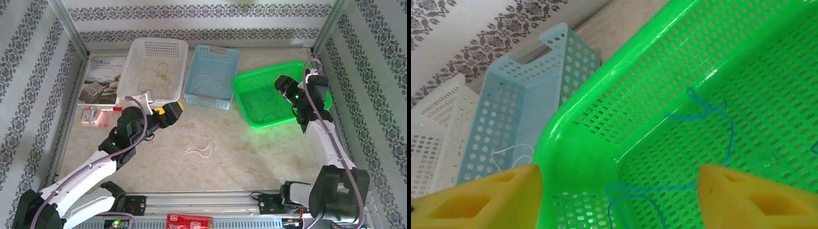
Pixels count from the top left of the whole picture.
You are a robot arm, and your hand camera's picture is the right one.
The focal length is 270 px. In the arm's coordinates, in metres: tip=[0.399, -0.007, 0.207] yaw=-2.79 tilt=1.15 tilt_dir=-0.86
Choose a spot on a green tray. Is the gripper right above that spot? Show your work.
Green tray: pixel (673, 38)
Where the gripper would land: (761, 217)
Offset right in the picture ≈ -0.020 m
Offset up in the picture ≈ 0.147 m
Picture right, in the arm's axes = (cos(yaw), sin(yaw)) = (cos(-2.79), sin(-2.79)) = (-0.939, -0.344)
Picture up, in the arm's axes = (-sin(yaw), cos(yaw)) = (0.344, -0.939)
Move = offset right × picture right + offset up × picture up = -0.020 × (-0.939, -0.344) + 0.147 × (0.344, -0.939) = (0.069, -0.131) m
Target = tip + move = (0.399, -0.007) + (0.069, -0.131) = (0.468, -0.138) m
Distance to move = √(0.069² + (-0.131)²) = 0.148 m
Lined up (within 0.02 m)? 0.148 ≥ 0.02, so no
